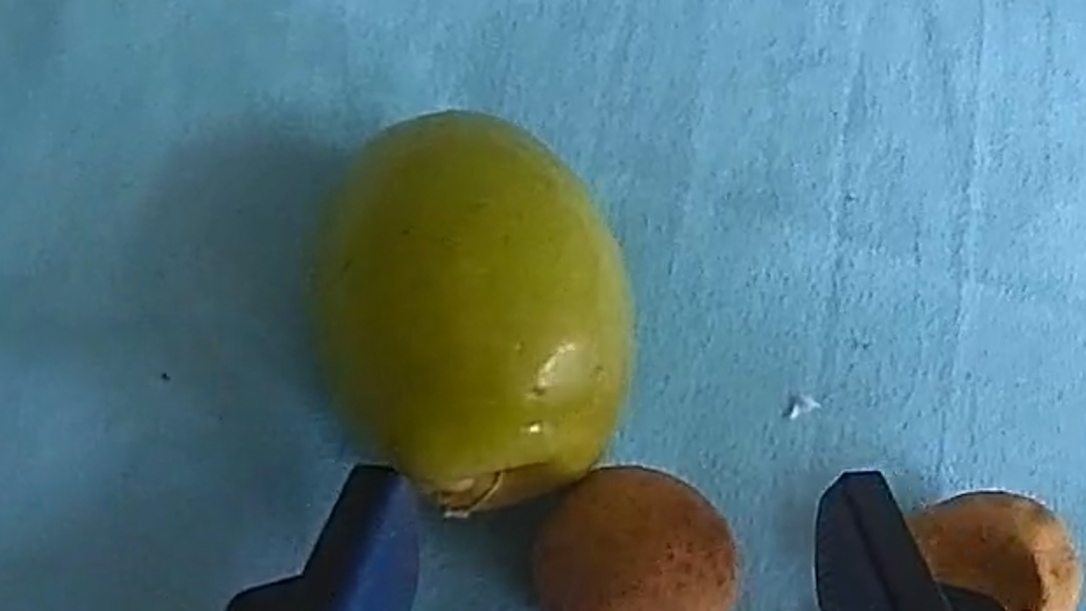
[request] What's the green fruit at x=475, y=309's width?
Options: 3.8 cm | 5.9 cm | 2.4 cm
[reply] 3.8 cm
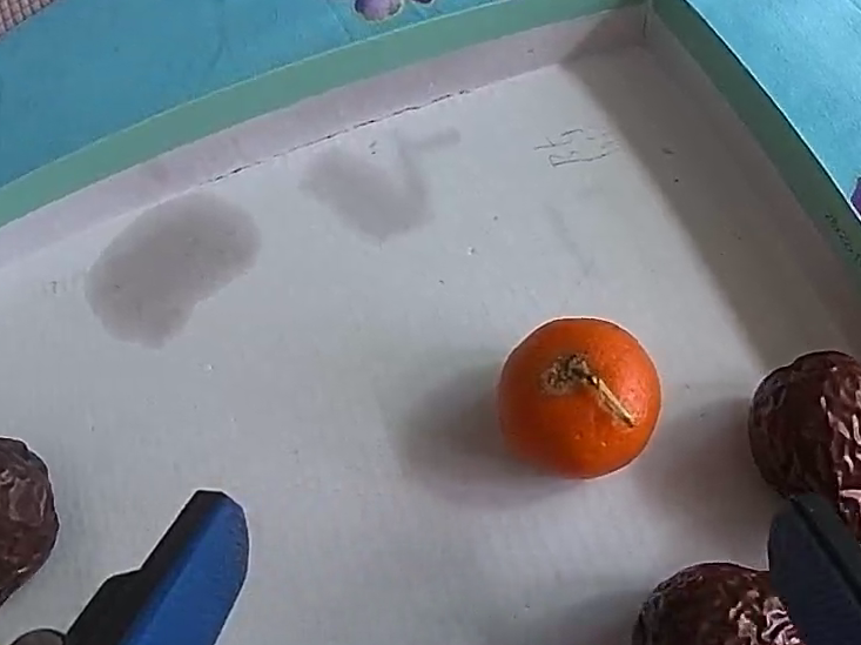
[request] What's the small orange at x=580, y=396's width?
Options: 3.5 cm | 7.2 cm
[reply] 3.5 cm
